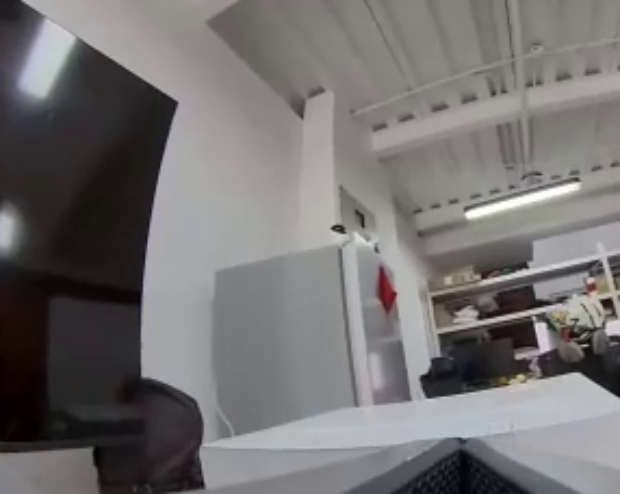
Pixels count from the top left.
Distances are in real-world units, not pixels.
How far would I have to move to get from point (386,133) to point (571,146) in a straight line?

1.88 m

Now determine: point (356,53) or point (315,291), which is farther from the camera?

point (356,53)

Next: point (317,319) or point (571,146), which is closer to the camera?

point (317,319)

